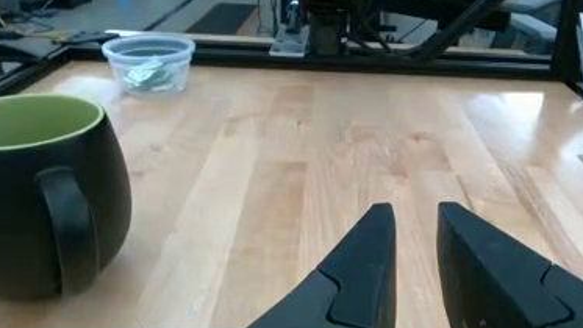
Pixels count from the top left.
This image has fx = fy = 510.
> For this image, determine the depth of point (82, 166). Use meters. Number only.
0.297
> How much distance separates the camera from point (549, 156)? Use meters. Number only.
0.495
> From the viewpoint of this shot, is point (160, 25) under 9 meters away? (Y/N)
Y
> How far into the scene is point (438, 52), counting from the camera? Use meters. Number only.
0.721
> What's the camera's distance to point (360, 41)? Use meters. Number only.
0.760
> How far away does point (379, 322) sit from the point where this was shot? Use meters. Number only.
0.063
